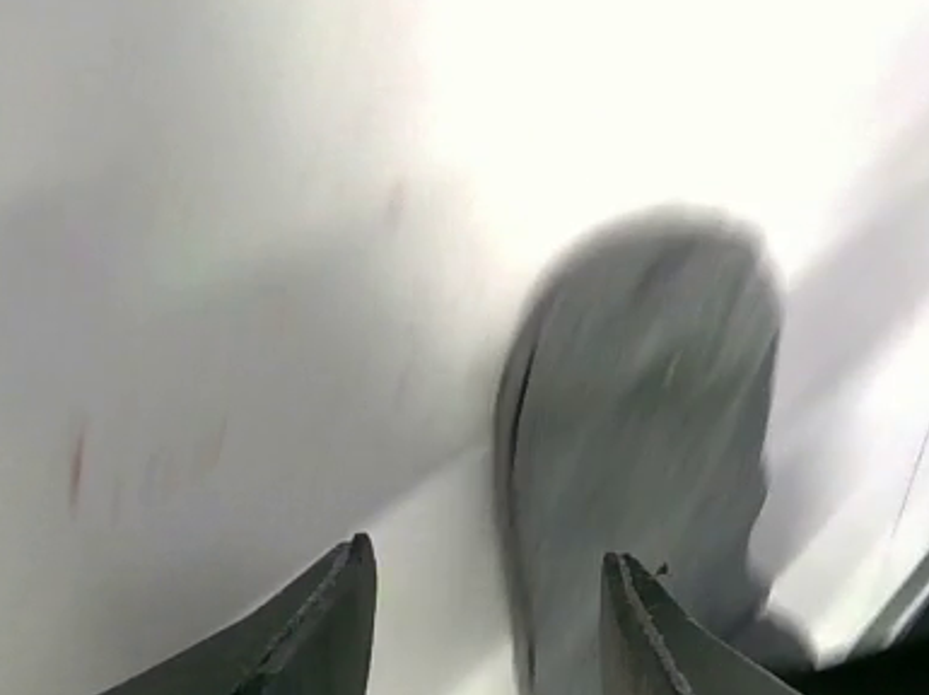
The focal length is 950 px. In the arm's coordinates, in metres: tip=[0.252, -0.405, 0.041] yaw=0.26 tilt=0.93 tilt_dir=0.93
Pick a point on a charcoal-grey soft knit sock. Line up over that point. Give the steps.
Charcoal-grey soft knit sock: at (633, 404)
Where the gripper would land: (375, 516)
Error right in the image: about 0.066 m
Error up in the image: about 0.008 m
Image right, in the arm's axes = (cos(yaw), sin(yaw)) = (cos(0.26), sin(0.26)) = (0.966, 0.257)
Image up, in the arm's axes = (-sin(yaw), cos(yaw)) = (-0.257, 0.966)
Move = error right * image right + error up * image up = 0.066 * (0.966, 0.257) + 0.008 * (-0.257, 0.966) = (0.062, 0.025) m
Goal = tip + move = (0.252, -0.405) + (0.062, 0.025) = (0.314, -0.380) m
Distance to move = sqrt(0.062^2 + 0.025^2) = 0.067 m
Lined up before moving (within 0.02 m)? 0.067 >= 0.02, so no
